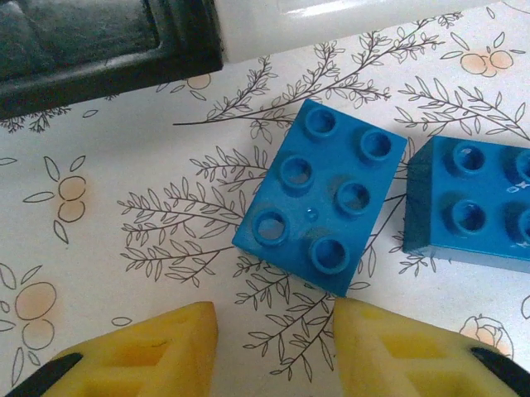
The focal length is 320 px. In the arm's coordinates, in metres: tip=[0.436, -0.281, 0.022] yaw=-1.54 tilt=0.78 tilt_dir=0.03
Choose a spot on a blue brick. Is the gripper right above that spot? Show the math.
Blue brick: pixel (308, 222)
Where the gripper would land: (274, 316)
Gap right in the picture ≈ 0.009 m
Gap up in the picture ≈ 0.023 m
Picture right, in the arm's axes = (cos(yaw), sin(yaw)) = (cos(-1.54), sin(-1.54)) = (0.031, -1.000)
Picture up, in the arm's axes = (-sin(yaw), cos(yaw)) = (1.000, 0.031)
Move = gap right × picture right + gap up × picture up = 0.009 × (0.031, -1.000) + 0.023 × (1.000, 0.031) = (0.023, -0.008) m
New position = tip + move = (0.436, -0.281) + (0.023, -0.008) = (0.459, -0.289) m
Distance to move = √(0.023² + (-0.008)²) = 0.024 m
Lined up (within 0.02 m)? 0.024 ≥ 0.02, so no
